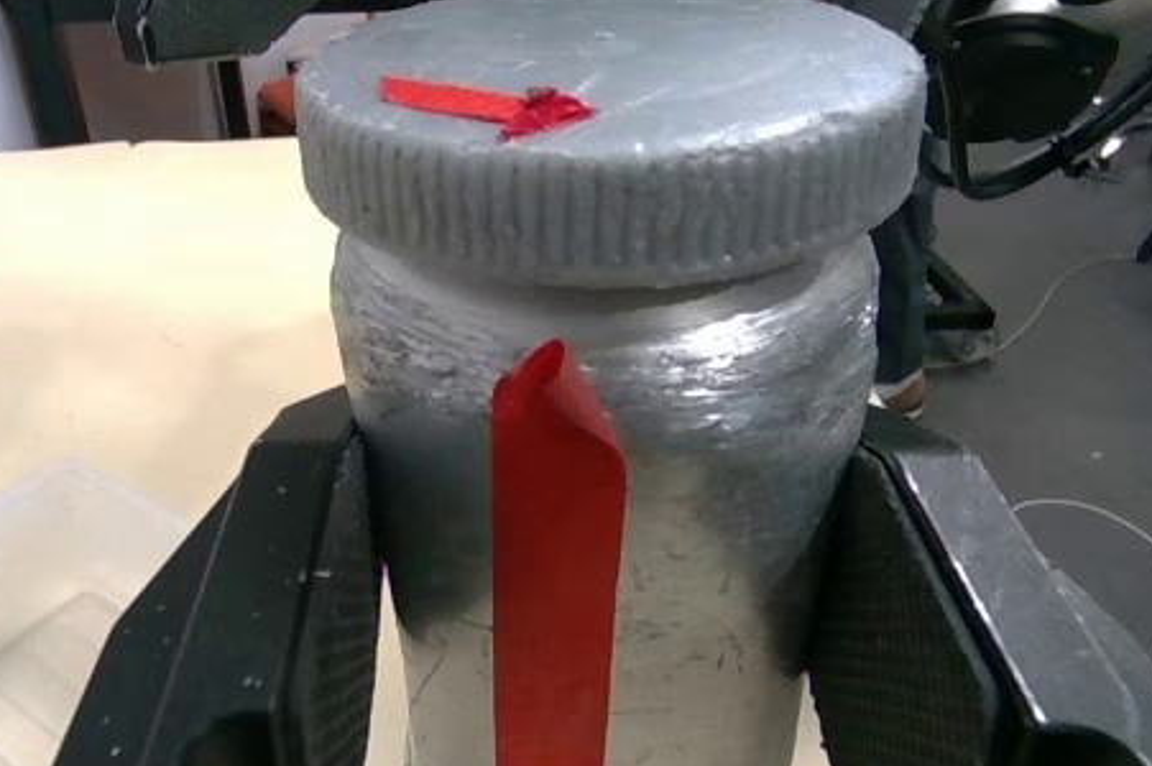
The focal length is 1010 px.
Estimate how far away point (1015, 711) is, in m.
0.058
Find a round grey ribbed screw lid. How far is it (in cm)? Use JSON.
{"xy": [754, 131], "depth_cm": 6.2}
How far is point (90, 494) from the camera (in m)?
0.360
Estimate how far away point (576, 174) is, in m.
0.060
